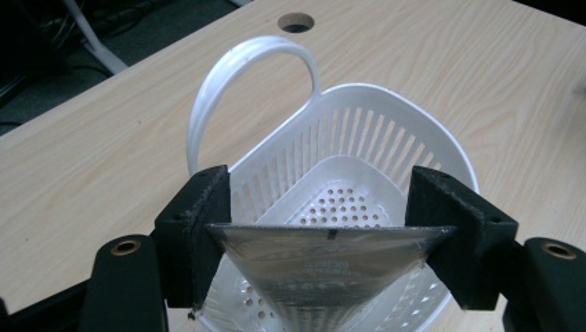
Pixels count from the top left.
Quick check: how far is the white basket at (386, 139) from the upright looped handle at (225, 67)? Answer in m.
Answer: ~0.132 meters
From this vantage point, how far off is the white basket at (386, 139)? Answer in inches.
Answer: ~8.3 inches
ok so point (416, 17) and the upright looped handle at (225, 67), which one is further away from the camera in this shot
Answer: point (416, 17)
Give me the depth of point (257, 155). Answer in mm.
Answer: ~168 millimeters
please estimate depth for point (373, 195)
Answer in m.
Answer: ~0.253 meters
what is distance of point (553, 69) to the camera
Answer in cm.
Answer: ~35.0 centimeters
